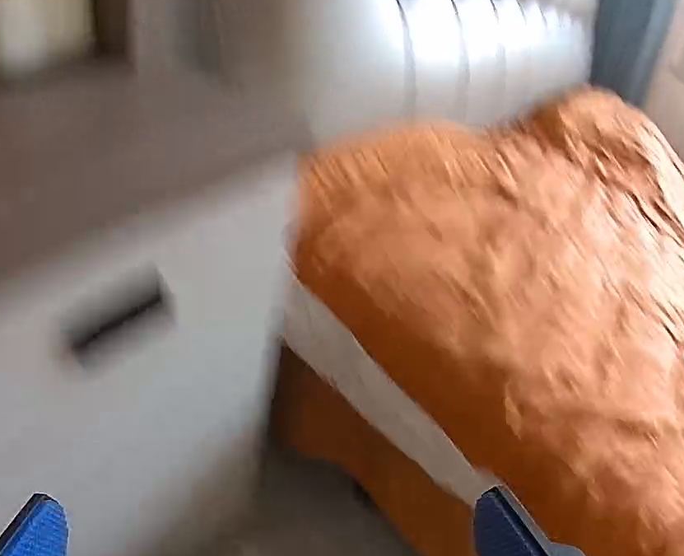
For this image, determine the depth of the padded cream headboard seen at [453, 9]. [inches] No need to be exact. It may not be in the frame, in which case answer absent.
Answer:
32 inches
How far is the surface at [189, 394] from me, looking through this camera in inches? No need to be exact.
Answer:
17 inches
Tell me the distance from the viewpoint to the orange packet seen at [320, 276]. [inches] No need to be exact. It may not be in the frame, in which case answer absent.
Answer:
absent
The surface at [488, 547] vs the surface at [227, 178]: is the first one farther from the camera? (Y/N)
Answer:
N
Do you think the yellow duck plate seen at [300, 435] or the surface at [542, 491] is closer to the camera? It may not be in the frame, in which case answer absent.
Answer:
absent
